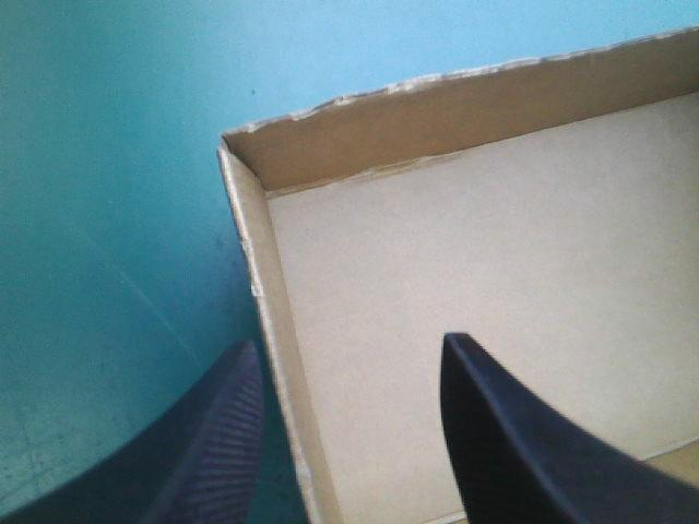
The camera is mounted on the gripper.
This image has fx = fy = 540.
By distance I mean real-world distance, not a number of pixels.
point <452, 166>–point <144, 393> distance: 20.4cm
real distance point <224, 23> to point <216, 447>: 27.3cm
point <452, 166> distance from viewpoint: 30.1cm
